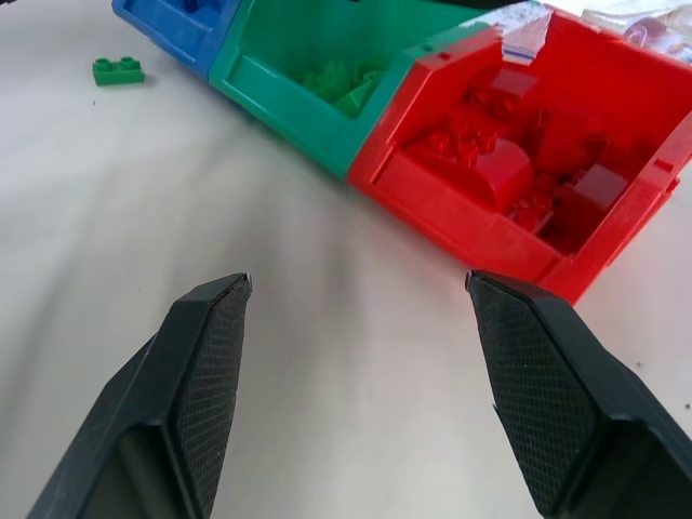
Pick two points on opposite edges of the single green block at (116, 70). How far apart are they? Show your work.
Actual size ~ 3.1 cm
Endpoints: (93, 73), (140, 69)
Apparent size = sqrt((140 - 93)**2 + (73 - 69)**2) = 47 px
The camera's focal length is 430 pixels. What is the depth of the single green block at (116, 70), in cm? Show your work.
Distance = focal length * actual size / apparent size = 430 * 3.1 / 47 = 28.4 cm
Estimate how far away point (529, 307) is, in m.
0.075
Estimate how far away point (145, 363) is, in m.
0.064
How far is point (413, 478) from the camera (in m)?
0.153
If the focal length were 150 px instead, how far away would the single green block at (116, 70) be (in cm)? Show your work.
Distance = focal length * actual size / apparent size = 150 * 3.1 / 47 = 9.9 cm
